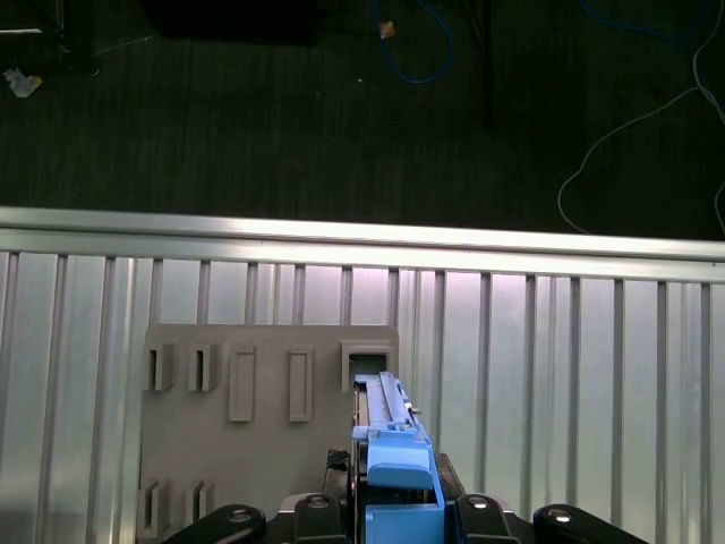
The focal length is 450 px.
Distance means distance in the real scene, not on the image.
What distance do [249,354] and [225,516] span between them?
26.8 cm

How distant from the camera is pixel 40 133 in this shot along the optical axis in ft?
3.87

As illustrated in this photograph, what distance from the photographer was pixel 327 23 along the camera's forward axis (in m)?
1.23

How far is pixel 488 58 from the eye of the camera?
49.00 inches

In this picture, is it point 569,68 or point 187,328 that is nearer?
point 187,328

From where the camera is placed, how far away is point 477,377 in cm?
38.2

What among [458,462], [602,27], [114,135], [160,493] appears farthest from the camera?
[602,27]

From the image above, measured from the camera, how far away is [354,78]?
4.018ft

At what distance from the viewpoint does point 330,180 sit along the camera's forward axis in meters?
1.21

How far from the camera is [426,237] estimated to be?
15.16 inches

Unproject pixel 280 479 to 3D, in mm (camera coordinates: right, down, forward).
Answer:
(-66, 162, 358)

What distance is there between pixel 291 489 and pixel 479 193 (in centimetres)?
102.7

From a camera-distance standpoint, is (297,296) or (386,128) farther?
(386,128)

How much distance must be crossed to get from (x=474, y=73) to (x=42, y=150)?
1188 millimetres

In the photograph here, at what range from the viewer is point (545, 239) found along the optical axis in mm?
389

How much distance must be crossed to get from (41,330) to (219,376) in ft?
0.51

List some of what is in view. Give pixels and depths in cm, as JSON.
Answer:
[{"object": "grey slotted fixture", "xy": [262, 421], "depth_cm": 36.0}, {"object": "dark floor", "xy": [284, 113], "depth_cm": 121.1}, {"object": "ribbed metal table", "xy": [566, 375], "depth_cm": 38.6}]

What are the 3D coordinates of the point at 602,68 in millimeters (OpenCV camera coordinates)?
(685, -599, 1269)
